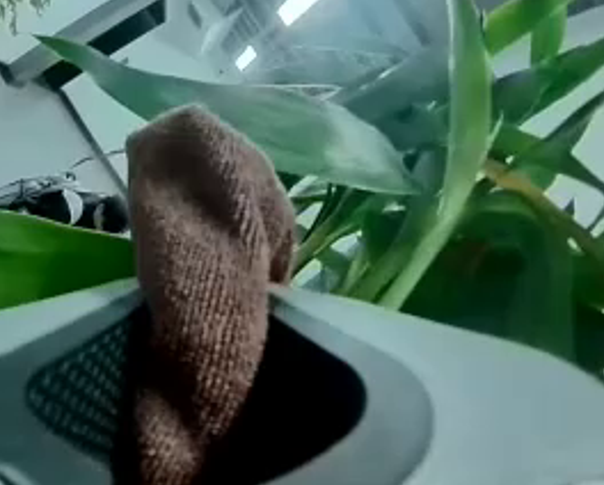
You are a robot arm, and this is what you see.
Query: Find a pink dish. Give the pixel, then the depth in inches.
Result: I don't see a pink dish.
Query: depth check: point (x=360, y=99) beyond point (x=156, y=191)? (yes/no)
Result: Yes.
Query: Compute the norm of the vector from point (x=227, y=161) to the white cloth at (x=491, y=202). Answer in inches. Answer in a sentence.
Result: I can't tell, because I don't see any white cloth.
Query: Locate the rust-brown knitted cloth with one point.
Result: (x=204, y=252)
